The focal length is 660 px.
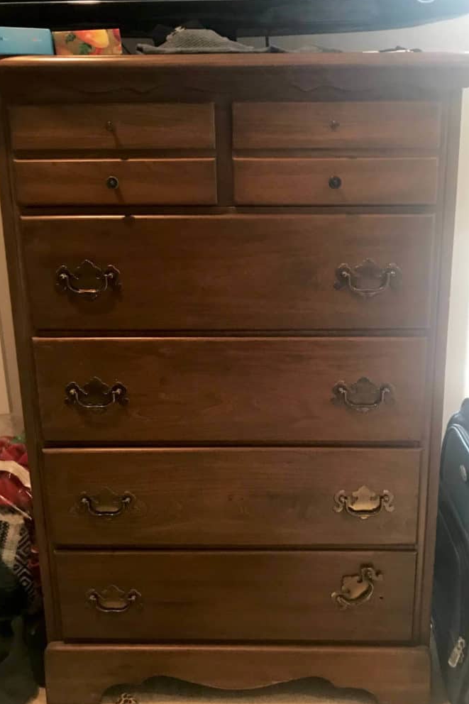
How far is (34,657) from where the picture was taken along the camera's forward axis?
141 cm

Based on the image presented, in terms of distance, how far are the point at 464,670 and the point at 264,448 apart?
1.85ft

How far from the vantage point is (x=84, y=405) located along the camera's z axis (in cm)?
121

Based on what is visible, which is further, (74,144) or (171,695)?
(171,695)

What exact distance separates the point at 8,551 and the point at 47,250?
70 centimetres

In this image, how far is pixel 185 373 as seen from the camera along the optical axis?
1.19 meters

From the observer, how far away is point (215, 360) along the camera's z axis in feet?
3.88

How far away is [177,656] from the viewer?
1.34 metres

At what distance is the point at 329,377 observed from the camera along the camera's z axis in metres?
1.18

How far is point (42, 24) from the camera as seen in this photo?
4.29 ft

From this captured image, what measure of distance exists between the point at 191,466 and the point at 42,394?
0.30 metres

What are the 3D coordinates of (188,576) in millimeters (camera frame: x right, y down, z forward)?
(-90, 437, 1296)

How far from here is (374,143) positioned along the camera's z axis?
1088 millimetres

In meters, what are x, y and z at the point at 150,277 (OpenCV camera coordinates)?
(-0.15, -0.13, 1.15)

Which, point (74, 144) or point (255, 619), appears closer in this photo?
point (74, 144)

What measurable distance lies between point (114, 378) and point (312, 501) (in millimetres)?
433

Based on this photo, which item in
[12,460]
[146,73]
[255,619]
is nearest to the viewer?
[146,73]

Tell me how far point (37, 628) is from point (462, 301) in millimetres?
1267

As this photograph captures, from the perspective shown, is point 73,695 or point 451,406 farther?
point 451,406

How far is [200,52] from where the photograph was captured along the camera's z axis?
1.08m

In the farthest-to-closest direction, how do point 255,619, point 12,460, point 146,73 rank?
point 12,460 > point 255,619 > point 146,73

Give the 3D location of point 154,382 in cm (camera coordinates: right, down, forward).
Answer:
(-14, 6, 120)

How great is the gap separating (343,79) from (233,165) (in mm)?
220
